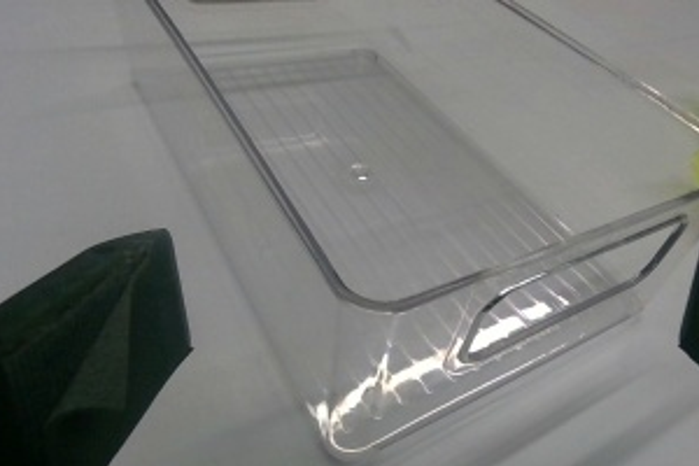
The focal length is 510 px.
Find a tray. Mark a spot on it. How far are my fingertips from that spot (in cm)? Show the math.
Where the fingertips would meet: at (435, 258), depth: about 10.8 cm
Tray: at (455, 206), depth: about 24.9 cm
Forward = object depth - fingertip depth = 24.9 - 10.8 = 14.1 cm
Right of the fingertips: about 1.6 cm
Down from the fingertips: about -3.2 cm
Straight-line distance = sqrt(forward^2 + right^2 + down^2) = sqrt(14.1^2 + 1.6^2 + (-3.2)^2) = 14.5 cm
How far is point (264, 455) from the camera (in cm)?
15.1
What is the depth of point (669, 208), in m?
0.14
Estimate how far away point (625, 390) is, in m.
0.19
